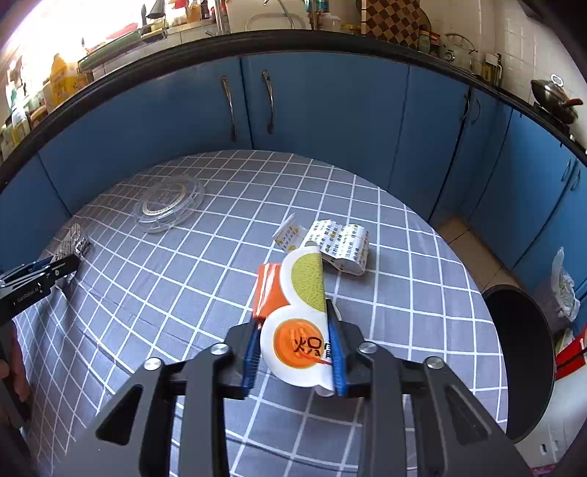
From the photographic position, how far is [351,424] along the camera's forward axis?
0.302ft

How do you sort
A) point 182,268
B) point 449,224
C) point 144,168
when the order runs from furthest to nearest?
point 449,224, point 144,168, point 182,268

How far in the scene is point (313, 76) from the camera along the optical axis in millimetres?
305

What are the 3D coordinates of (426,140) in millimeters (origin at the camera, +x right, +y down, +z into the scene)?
(395, -323, 530)

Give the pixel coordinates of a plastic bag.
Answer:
[563,287]

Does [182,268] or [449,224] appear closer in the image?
[182,268]

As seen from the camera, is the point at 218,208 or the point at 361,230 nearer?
the point at 361,230

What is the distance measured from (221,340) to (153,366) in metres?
0.068

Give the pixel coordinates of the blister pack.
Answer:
[73, 242]

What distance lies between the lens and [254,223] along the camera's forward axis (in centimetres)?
19.4

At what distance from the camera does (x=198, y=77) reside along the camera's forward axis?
238 millimetres

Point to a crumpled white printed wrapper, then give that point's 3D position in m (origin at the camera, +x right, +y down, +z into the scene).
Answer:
(337, 245), at (0.030, -0.003, 0.152)

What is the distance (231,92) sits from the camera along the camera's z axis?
0.910 ft

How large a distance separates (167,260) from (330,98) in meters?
0.382

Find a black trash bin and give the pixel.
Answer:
(520, 359)

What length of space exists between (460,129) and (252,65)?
2.420ft

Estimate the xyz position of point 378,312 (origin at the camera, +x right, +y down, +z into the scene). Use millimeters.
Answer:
(56, 41, 135)

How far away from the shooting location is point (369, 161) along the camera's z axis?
505mm

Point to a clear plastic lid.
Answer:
(168, 207)

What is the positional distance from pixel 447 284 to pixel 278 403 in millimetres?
144

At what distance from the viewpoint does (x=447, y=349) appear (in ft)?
0.367

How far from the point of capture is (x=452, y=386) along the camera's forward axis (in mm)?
50
